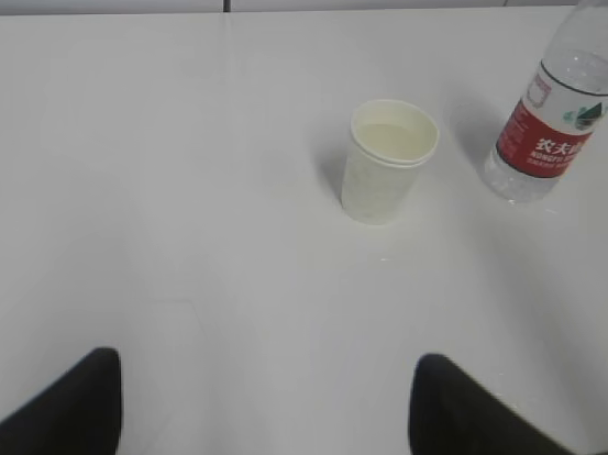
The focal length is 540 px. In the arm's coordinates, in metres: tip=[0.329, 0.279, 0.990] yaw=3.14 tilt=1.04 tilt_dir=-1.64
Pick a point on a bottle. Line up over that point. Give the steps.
Bottle: at (554, 125)
Where the gripper would land: below the image
Gap right in the image ≈ 0.240 m
Gap up in the image ≈ 0.286 m
Image right, in the arm's axes = (cos(yaw), sin(yaw)) = (cos(3.14), sin(3.14)) = (-1.000, 0.002)
Image up, in the arm's axes = (-sin(yaw), cos(yaw)) = (-0.002, -1.000)
Move = gap right · image right + gap up · image up = 0.240 · (-1.000, 0.002) + 0.286 · (-0.002, -1.000) = (-0.241, -0.286) m
New position = tip + move = (0.329, 0.279) + (-0.241, -0.286) = (0.088, -0.007) m
Length of the move = √((-0.241)² + (-0.286)²) = 0.374 m
Lined up to begin with (within 0.02 m)? 0.374 ≥ 0.02, so no
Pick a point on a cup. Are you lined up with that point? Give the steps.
Cup: at (388, 162)
Where the gripper would land: below the image
Gap right in the image ≈ 0.108 m
Gap up in the image ≈ 0.249 m
Image right, in the arm's axes = (cos(yaw), sin(yaw)) = (cos(3.14), sin(3.14)) = (-1.000, 0.002)
Image up, in the arm's axes = (-sin(yaw), cos(yaw)) = (-0.002, -1.000)
Move = gap right · image right + gap up · image up = 0.108 · (-1.000, 0.002) + 0.249 · (-0.002, -1.000) = (-0.108, -0.249) m
New position = tip + move = (0.329, 0.279) + (-0.108, -0.249) = (0.221, 0.030) m
Length of the move = √((-0.108)² + (-0.249)²) = 0.271 m
Lined up (within 0.02 m)? 0.271 ≥ 0.02, so no
